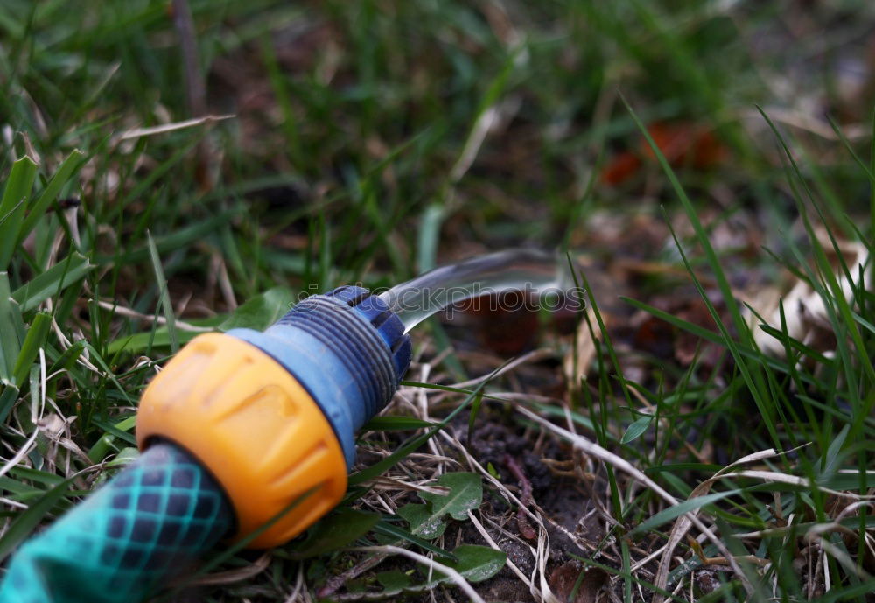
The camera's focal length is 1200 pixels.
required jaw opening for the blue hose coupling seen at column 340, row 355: 2.1 cm.
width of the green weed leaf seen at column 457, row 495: 0.9 cm.
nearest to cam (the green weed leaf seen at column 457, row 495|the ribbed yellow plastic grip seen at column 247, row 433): The ribbed yellow plastic grip.
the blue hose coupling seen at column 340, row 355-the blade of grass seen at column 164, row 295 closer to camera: The blue hose coupling.
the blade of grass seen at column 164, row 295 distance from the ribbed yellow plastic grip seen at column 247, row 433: 5.8 cm.
